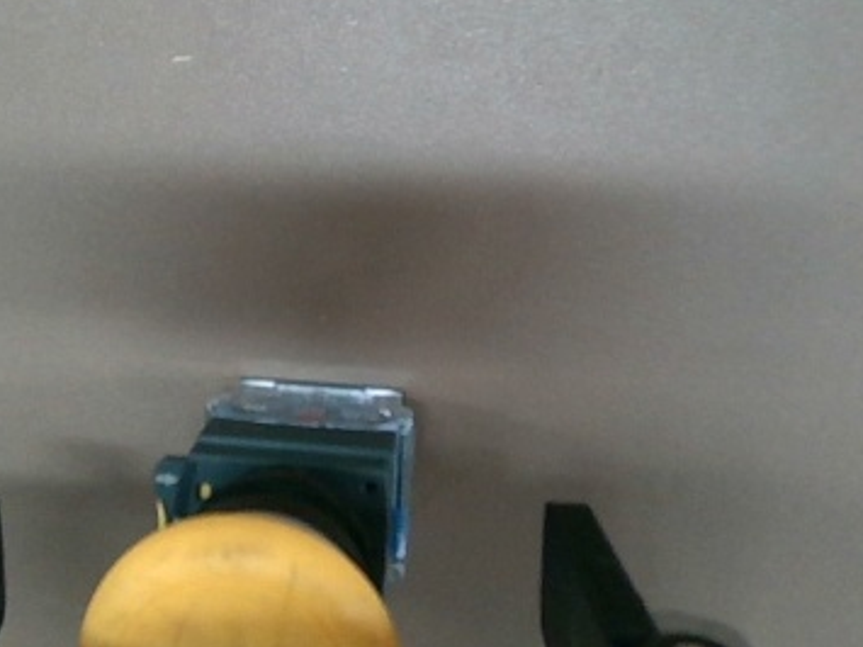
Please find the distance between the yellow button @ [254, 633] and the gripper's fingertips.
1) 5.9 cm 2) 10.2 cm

1)

